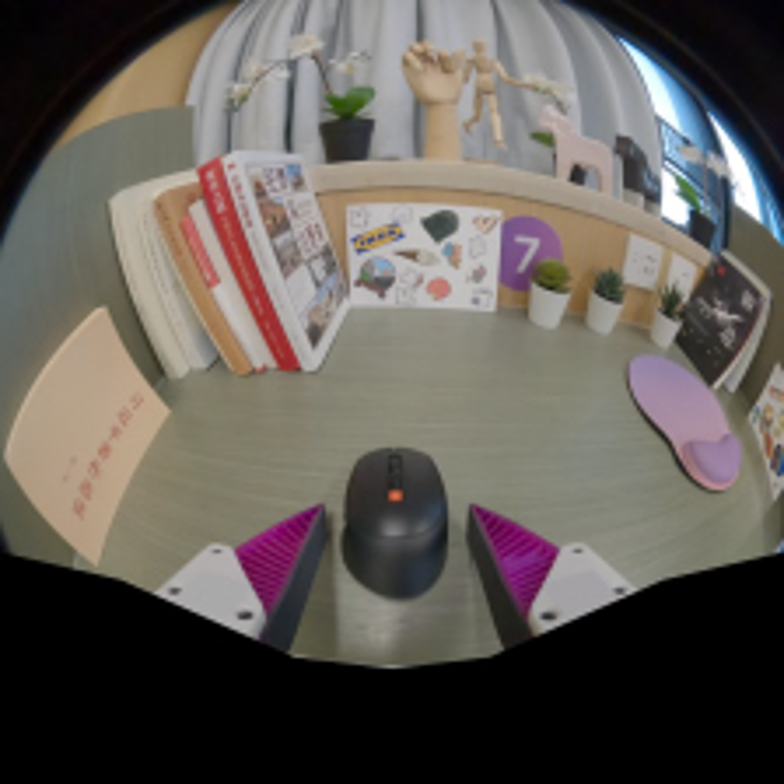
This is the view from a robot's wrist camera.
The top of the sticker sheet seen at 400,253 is fourteen centimetres above the tabletop.
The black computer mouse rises five centimetres from the tabletop.
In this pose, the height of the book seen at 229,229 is twenty-three centimetres.
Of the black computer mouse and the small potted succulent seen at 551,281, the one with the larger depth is the small potted succulent.
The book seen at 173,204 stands twenty-two centimetres high.
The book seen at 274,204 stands twenty-three centimetres high.
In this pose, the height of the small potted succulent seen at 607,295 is nine centimetres.
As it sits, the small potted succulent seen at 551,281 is nine centimetres tall.
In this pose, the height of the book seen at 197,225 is nineteen centimetres.
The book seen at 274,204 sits twenty-five centimetres from the camera.
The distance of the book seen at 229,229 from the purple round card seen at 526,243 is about thirty-seven centimetres.
